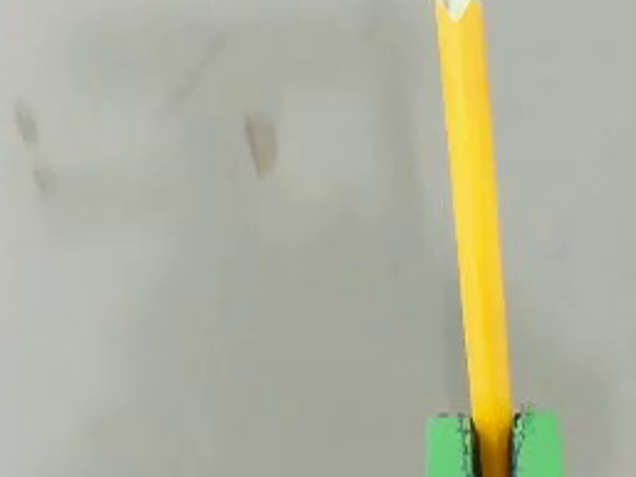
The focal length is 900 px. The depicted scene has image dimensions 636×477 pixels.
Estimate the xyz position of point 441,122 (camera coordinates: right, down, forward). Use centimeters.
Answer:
(2.8, -2.7, 20.2)

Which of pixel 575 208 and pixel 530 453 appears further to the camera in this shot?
pixel 575 208

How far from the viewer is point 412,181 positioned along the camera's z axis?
20.5cm

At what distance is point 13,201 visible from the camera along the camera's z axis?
0.215m

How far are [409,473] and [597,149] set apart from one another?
0.091 m

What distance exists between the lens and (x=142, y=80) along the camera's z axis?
207mm

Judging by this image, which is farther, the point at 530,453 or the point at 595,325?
the point at 595,325

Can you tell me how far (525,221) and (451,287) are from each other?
0.023 m

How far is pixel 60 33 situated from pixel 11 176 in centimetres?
3.7

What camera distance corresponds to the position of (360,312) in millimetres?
211

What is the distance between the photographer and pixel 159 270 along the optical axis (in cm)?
21.4

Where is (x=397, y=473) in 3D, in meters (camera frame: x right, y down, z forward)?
(0.019, 0.058, 0.215)

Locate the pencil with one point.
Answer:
(476, 223)

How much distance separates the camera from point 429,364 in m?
0.211

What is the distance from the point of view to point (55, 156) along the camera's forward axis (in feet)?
0.696

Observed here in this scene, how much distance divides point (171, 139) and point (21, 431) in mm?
86

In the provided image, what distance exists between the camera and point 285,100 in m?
0.205
